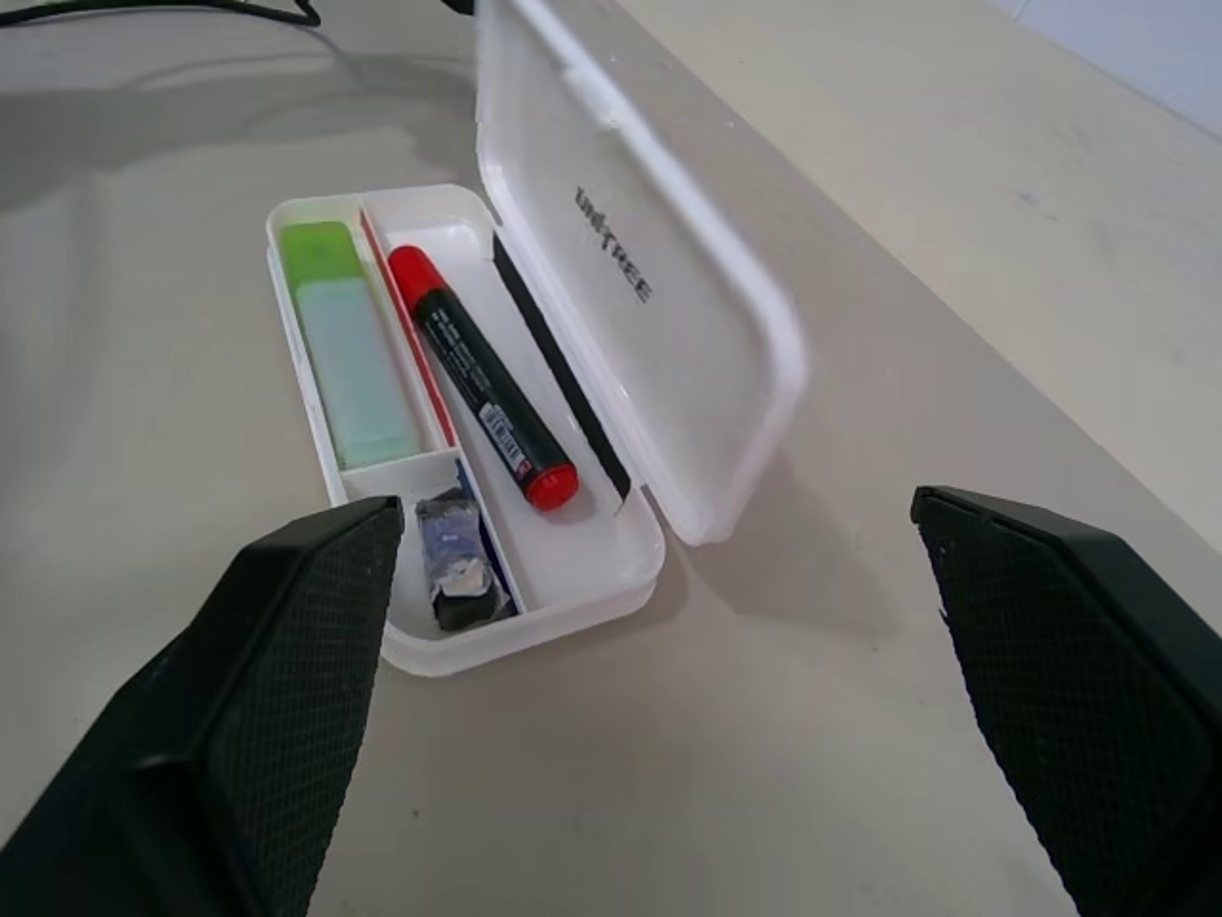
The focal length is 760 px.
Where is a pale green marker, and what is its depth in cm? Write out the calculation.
Location: (367, 409)
Opposite edges: (308, 352), (384, 330)
Size in the image = √((384 − 308)² + (352 − 330)²) = 79 px
Real size ≈ 2.7 cm
Distance from the camera = focal length × real size ÷ size in the image = 760 × 2.7 ÷ 79 = 26.0 cm
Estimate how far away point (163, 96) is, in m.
0.357
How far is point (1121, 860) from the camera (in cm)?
6.4
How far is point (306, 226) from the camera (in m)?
0.298
